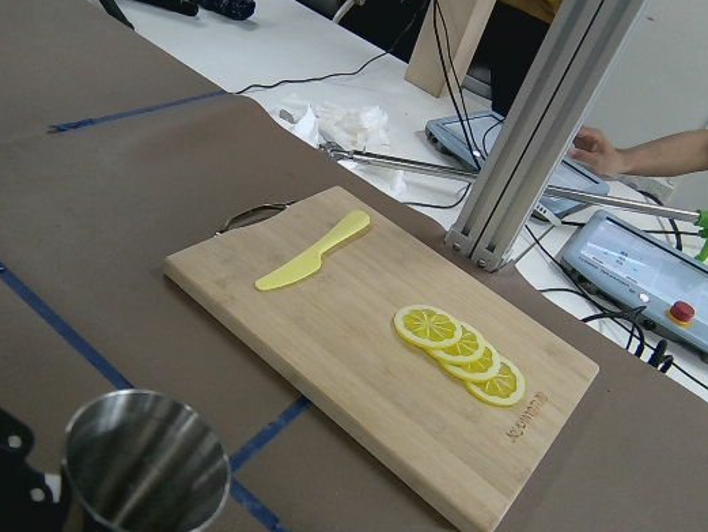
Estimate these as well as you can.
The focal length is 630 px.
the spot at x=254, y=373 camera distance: 48.2 centimetres.
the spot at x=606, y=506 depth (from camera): 48.0 centimetres.
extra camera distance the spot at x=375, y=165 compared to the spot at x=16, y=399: 58.0 centimetres.
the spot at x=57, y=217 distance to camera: 55.6 centimetres.
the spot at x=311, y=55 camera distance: 131.1 centimetres.
